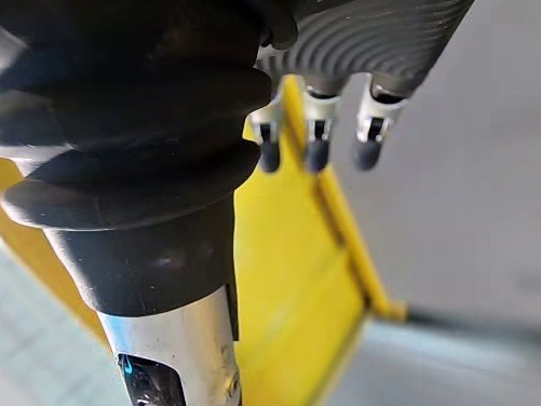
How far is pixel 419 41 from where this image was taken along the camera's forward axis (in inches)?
3.30

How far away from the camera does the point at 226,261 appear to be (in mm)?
85

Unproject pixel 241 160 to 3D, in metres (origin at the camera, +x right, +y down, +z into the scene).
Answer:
(-0.006, -0.009, 0.074)

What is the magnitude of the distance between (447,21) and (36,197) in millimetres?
98

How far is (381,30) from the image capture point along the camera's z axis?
0.264 feet

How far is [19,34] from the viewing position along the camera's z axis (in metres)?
0.050

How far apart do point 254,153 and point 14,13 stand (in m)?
0.047

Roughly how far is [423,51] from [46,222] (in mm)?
96

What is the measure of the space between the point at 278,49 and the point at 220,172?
3.4 cm

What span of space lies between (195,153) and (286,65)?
45mm

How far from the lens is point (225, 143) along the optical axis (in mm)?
71

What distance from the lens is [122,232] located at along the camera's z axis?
0.224ft

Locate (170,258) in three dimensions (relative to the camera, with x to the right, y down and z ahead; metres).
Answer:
(-0.023, 0.013, 0.075)

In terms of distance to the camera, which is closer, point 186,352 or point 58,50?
point 58,50

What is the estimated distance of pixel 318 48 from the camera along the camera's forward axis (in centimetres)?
8.9

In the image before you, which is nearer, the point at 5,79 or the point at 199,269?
the point at 5,79

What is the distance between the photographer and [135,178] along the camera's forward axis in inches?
2.52

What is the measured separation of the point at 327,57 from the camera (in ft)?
0.303

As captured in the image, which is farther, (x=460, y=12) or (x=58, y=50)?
(x=460, y=12)

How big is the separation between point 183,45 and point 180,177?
2.3 centimetres

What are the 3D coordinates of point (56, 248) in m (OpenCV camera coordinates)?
(-0.047, 0.010, 0.072)
